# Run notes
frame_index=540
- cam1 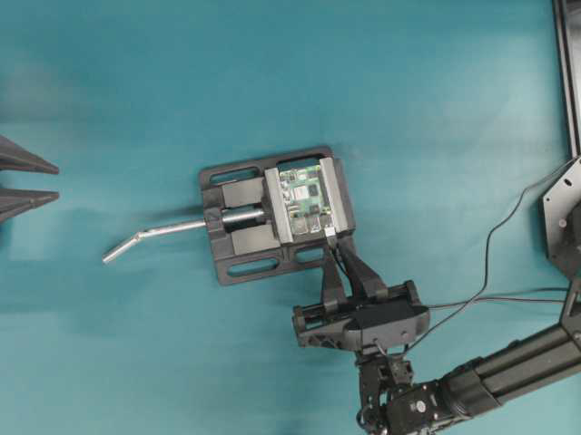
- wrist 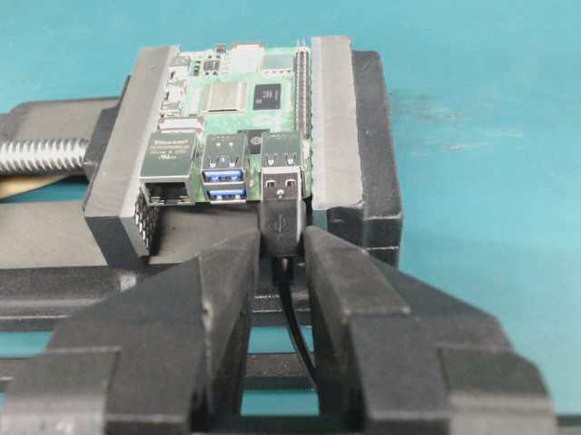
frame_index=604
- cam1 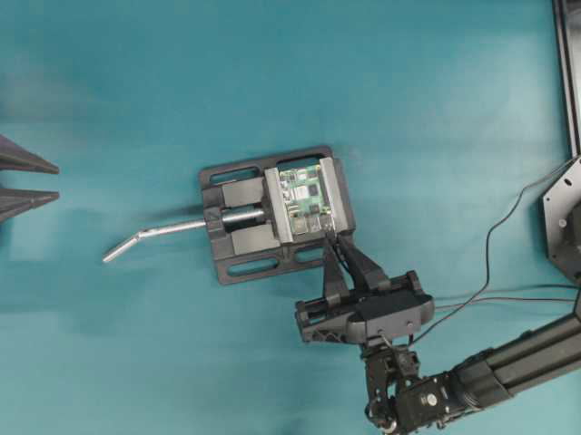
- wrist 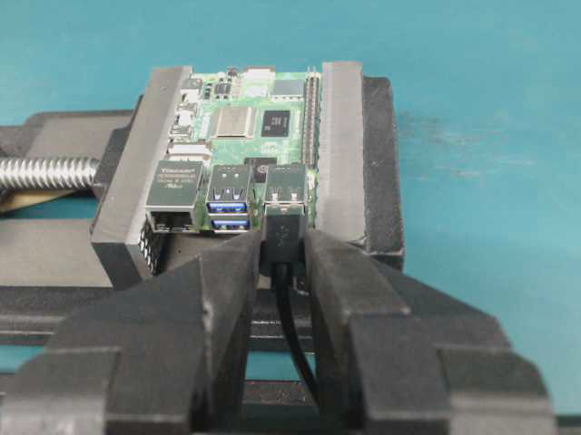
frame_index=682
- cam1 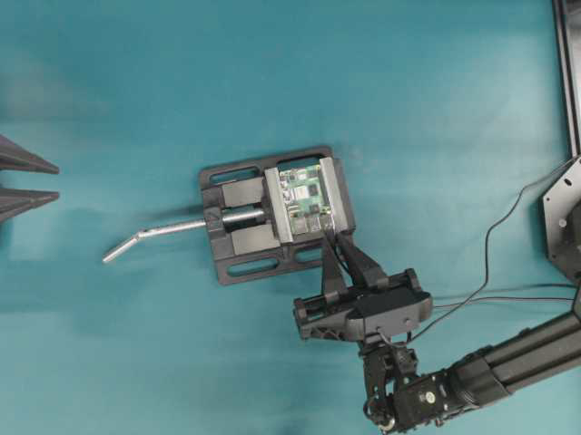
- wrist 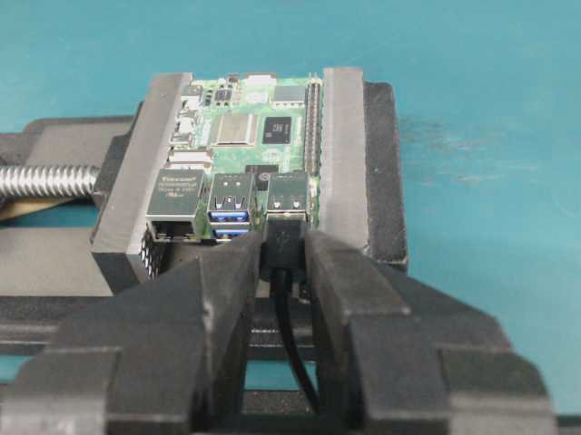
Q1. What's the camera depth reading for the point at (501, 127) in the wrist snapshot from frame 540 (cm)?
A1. About 28.5 cm

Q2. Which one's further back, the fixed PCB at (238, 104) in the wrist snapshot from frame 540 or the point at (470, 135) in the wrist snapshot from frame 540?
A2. The point at (470, 135) in the wrist snapshot from frame 540

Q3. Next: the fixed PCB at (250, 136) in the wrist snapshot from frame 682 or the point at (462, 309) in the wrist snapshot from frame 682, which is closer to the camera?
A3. The point at (462, 309) in the wrist snapshot from frame 682

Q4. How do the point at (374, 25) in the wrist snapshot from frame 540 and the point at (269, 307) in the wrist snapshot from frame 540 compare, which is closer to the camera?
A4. The point at (269, 307) in the wrist snapshot from frame 540

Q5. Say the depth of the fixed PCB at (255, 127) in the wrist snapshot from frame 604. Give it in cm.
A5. About 22.6 cm

